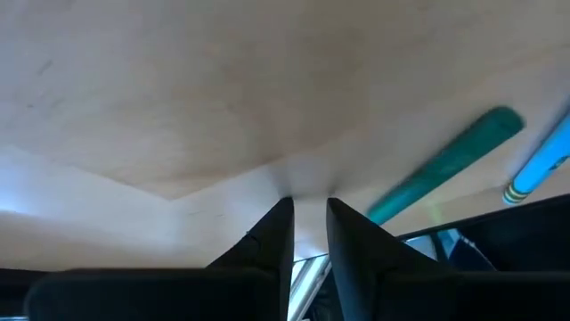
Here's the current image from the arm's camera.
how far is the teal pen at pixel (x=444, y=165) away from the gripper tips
50 millimeters
